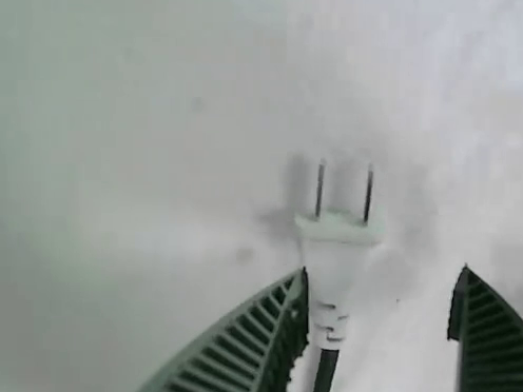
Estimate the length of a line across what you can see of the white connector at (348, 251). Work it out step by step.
Actual span ≈ 2.0 cm
Opposite edges: (303, 259), (373, 248)
Span in the image = sqrt((373 - 303)^2 + (259 - 248)^2) = 71 px
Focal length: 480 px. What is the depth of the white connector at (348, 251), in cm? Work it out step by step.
Depth = focal length * actual span / span in the image = 480 * 2.0 / 71 = 13.5 cm
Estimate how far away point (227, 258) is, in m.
0.14
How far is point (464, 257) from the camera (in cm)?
13.5
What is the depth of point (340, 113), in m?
0.12
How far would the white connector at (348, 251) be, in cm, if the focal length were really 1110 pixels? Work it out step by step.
Depth = focal length * actual span / span in the image = 1110 * 2.0 / 71 = 31.3 cm
